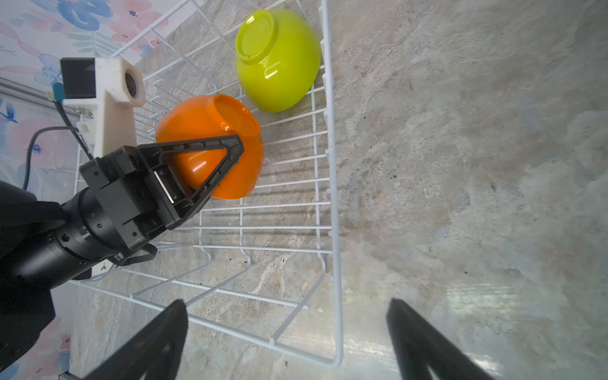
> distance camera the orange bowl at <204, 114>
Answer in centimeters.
19.8
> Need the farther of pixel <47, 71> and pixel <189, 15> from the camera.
pixel <47, 71>
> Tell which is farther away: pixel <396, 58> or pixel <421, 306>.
pixel <396, 58>
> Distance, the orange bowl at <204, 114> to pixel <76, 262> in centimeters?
15.8
